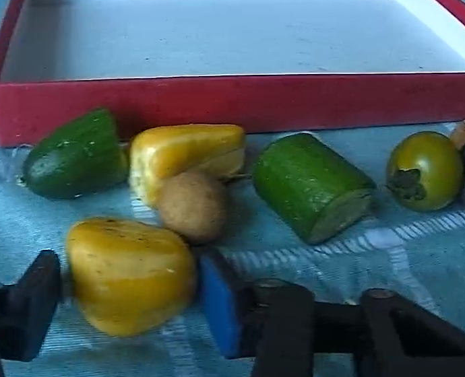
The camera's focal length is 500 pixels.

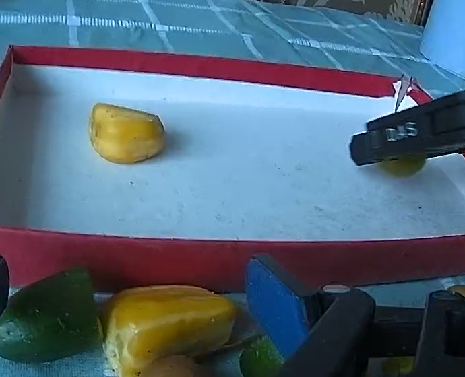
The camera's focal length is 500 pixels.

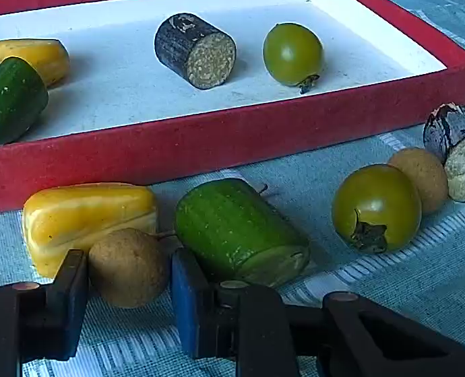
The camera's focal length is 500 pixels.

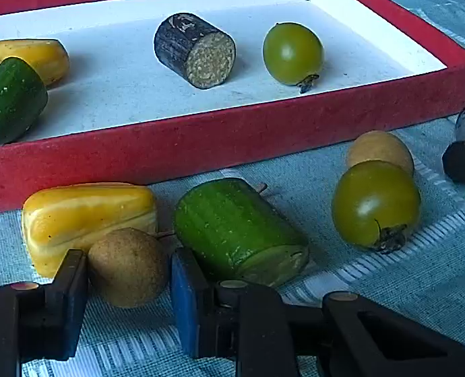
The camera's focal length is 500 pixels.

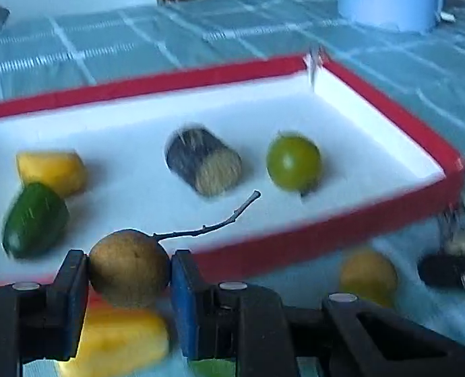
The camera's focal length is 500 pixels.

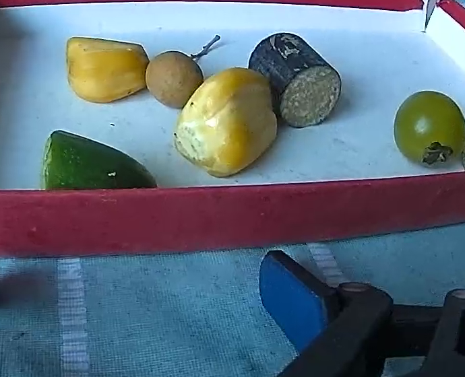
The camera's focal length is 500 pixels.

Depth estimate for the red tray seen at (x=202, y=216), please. 15.9 centimeters
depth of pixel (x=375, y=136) 24.1 centimeters
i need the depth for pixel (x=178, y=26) 29.9 centimeters
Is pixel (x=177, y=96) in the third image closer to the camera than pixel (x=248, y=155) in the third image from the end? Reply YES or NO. NO
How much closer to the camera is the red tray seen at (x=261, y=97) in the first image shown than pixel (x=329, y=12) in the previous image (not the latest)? 45.1 centimeters
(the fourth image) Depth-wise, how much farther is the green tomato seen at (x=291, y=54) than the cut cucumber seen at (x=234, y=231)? 11.6 centimeters
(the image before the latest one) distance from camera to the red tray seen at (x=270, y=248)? 24.1 centimeters
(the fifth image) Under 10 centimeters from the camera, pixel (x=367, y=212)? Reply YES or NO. NO
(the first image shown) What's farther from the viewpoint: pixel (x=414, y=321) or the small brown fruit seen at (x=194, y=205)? the small brown fruit seen at (x=194, y=205)
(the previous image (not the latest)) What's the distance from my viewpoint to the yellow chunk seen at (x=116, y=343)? 18.7 centimeters
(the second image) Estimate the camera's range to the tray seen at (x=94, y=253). 18.1 centimeters
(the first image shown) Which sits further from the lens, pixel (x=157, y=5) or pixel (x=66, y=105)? pixel (x=157, y=5)
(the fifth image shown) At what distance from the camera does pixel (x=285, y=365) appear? 7.6 centimeters
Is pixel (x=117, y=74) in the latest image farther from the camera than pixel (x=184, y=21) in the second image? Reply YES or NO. NO
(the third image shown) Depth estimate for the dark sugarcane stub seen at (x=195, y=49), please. 25.6 centimeters
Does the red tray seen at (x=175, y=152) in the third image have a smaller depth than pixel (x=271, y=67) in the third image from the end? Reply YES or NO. YES
